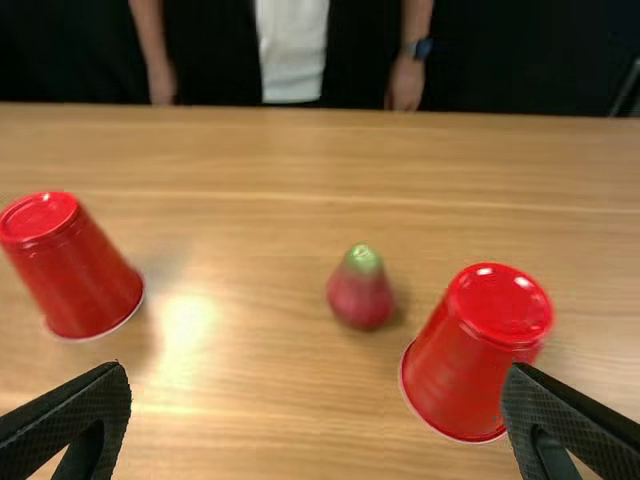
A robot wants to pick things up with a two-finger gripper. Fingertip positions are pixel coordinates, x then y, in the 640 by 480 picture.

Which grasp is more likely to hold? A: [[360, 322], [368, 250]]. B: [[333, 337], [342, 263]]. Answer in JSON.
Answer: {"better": "A", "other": "slips"}

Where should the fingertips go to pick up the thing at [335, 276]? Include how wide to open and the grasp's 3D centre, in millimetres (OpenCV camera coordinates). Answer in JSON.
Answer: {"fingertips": [[309, 283], [409, 269]], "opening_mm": 89, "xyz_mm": [40, 30, 336]}

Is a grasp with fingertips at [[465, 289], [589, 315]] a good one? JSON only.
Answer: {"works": false, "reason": "finger_hits_object"}

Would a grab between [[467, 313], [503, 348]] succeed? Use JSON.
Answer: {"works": false, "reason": "too_narrow"}

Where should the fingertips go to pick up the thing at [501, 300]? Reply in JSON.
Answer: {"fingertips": [[420, 305], [549, 373]]}

